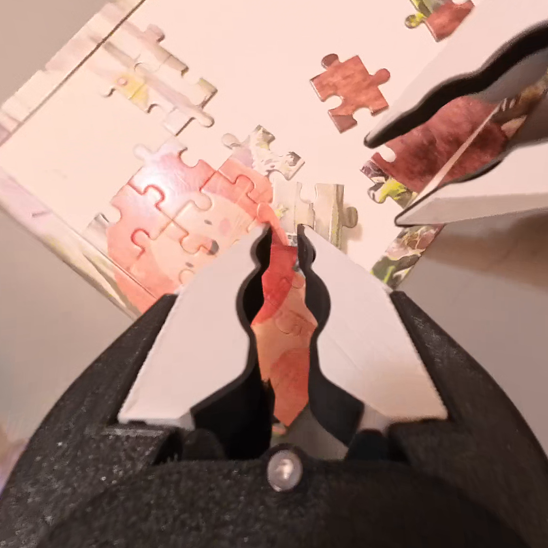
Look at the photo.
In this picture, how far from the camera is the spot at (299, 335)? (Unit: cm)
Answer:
16 cm
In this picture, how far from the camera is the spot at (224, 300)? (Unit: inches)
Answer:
4 in
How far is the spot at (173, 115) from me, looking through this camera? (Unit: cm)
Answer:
17 cm
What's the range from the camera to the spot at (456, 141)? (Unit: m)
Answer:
0.17 m
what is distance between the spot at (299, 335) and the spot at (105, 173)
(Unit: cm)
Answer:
13 cm
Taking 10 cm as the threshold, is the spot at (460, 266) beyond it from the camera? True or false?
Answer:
True
